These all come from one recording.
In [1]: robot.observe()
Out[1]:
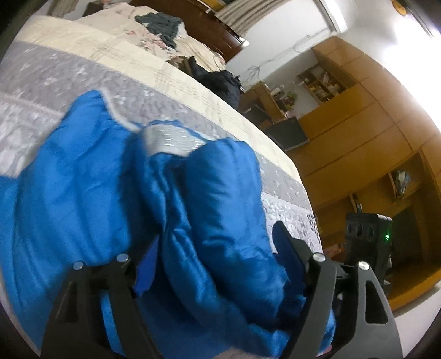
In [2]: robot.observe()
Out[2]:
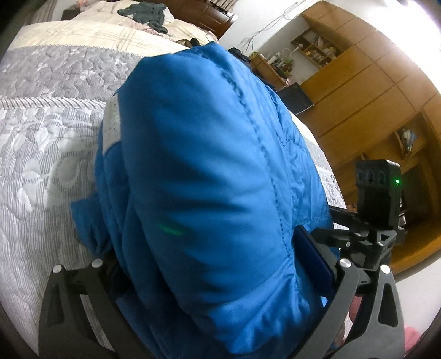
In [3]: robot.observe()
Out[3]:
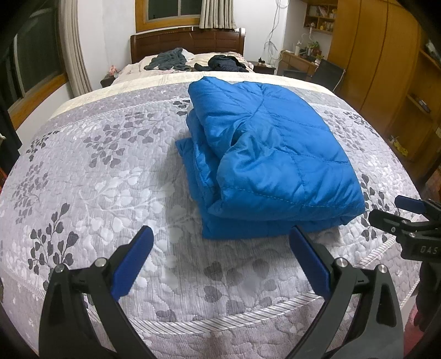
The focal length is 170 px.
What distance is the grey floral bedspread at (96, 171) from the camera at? Somewhere near 26.3 cm.
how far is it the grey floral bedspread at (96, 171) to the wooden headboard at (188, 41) It's about 266.7 cm.
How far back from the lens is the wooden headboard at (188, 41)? That's 188.1 cm.
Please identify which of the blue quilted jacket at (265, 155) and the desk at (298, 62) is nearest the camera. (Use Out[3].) Should be the blue quilted jacket.
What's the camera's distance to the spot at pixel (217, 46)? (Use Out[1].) I'd estimate 184.4 cm.
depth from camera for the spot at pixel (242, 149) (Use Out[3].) The depth is 14.8 cm.
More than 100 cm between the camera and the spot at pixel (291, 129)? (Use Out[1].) yes
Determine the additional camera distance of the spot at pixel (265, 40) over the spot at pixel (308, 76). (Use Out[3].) The spot at pixel (265, 40) sits 38.7 cm further back.
